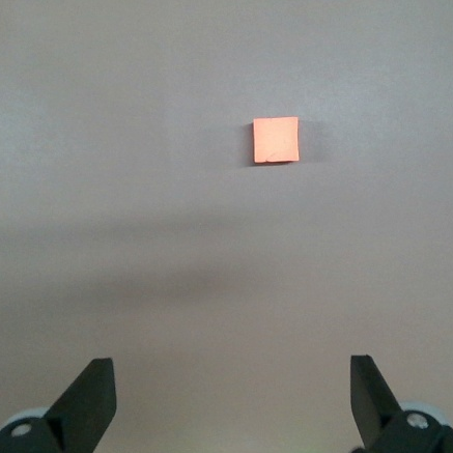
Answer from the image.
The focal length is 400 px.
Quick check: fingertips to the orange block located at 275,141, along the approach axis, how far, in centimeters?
40.5
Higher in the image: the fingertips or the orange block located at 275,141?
the orange block located at 275,141
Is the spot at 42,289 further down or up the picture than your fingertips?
up
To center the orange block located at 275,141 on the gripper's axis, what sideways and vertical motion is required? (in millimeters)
right 36 and up 117
